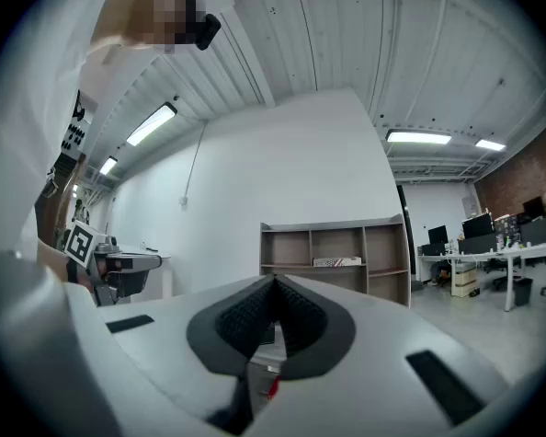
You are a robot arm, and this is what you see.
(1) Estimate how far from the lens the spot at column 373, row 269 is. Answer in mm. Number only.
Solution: 741
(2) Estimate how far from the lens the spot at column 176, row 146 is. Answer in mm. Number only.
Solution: 1873
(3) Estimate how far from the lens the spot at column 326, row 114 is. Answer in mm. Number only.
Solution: 1117
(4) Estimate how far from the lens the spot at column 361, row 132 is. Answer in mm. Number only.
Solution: 965
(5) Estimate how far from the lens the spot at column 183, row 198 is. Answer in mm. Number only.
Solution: 1385
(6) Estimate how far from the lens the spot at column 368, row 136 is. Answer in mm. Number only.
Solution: 938
